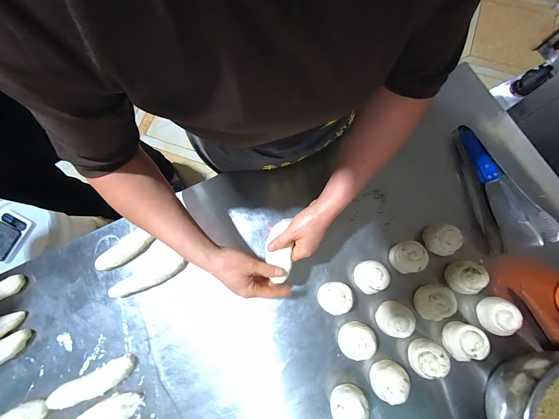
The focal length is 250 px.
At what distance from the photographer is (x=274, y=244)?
1.342 ft

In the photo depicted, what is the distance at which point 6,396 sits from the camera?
455 millimetres

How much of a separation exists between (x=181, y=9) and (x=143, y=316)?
20.52 inches

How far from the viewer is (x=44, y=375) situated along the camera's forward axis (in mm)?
463

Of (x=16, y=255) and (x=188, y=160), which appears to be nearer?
(x=16, y=255)

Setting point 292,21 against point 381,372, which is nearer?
point 292,21

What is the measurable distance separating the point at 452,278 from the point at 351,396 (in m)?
0.281

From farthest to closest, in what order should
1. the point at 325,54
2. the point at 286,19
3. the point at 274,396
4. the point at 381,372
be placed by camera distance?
the point at 274,396 > the point at 381,372 > the point at 325,54 > the point at 286,19

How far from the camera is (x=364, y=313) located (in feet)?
1.600

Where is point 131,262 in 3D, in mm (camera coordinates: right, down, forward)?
(-308, 111, 515)

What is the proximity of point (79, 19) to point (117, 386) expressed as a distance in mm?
549

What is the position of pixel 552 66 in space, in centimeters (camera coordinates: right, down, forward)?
(68.8, -36.1, 62.4)

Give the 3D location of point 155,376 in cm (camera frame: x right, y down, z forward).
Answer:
(-23.4, 31.4, 46.5)

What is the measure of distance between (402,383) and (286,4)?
53.5 cm

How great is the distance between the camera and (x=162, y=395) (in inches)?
18.00

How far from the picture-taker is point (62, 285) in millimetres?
506

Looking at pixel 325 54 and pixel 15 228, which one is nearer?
pixel 325 54

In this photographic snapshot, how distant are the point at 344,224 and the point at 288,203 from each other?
15.2 cm

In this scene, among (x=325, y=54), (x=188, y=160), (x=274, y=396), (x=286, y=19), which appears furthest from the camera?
(x=188, y=160)

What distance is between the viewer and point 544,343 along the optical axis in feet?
1.511

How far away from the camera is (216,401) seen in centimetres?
47.8

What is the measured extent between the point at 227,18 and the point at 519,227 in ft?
2.180

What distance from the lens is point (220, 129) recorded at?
259 mm
